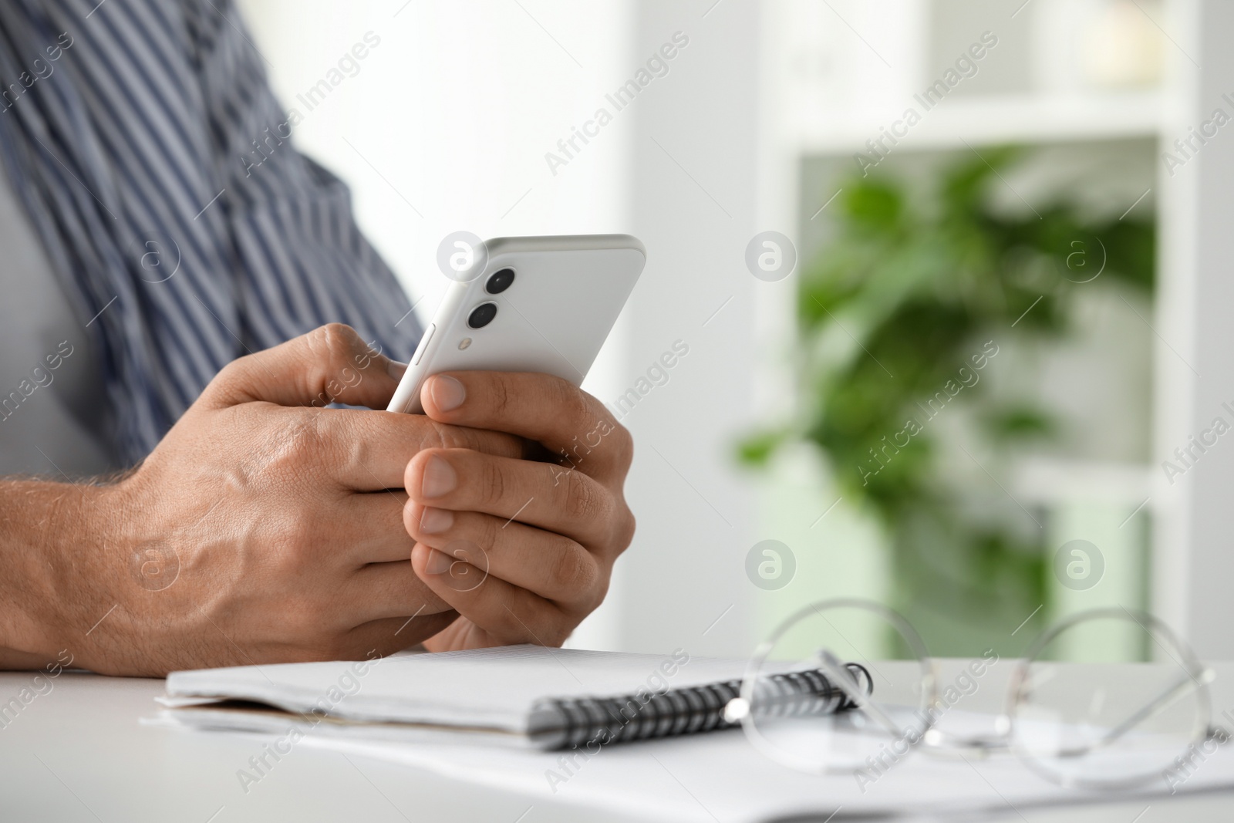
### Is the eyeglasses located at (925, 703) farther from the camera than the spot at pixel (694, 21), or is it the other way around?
That's the spot at pixel (694, 21).

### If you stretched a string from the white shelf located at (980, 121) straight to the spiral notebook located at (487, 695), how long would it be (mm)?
It's about 1190 mm.

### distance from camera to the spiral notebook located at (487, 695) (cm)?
That's 51.9 cm.

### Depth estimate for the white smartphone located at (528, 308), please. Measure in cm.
Its depth is about 62.8 cm.

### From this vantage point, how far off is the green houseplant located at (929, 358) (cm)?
163.9 cm from the camera.

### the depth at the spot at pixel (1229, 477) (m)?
1.355 m or so.

